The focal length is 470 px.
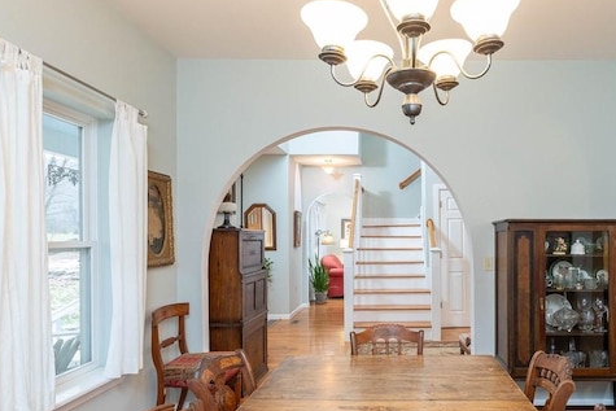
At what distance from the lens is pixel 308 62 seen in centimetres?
376

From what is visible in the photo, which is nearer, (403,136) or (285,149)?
(403,136)

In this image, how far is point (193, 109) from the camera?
12.4 feet

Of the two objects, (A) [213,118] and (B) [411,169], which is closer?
(A) [213,118]

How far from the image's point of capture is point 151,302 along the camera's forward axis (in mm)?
3267

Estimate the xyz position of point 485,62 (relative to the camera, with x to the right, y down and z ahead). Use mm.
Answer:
(1377, -1099, 3698)

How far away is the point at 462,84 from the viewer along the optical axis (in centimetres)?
369

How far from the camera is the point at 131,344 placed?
270 cm

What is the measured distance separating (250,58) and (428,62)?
80.5 inches

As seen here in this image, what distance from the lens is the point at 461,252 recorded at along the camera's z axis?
679 cm

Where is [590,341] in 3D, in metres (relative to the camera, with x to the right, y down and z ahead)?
(2.08, 1.00, 3.38)

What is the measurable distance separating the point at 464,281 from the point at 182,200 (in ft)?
14.7

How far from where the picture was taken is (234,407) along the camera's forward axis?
1.87 meters

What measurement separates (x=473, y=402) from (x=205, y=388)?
3.27ft

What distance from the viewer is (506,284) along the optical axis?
335cm

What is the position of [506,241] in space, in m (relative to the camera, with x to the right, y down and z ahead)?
(1.43, 0.26, 3.37)

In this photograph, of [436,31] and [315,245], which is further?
[315,245]

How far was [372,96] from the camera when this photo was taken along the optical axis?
3644 millimetres

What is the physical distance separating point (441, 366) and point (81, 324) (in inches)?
79.6

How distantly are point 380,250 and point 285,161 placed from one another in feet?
6.98

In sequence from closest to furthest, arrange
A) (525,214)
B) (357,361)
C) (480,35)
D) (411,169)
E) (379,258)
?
(480,35) < (357,361) < (525,214) < (379,258) < (411,169)

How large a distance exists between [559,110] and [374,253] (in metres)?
4.24

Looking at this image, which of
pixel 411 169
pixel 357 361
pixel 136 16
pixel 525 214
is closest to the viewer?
pixel 357 361
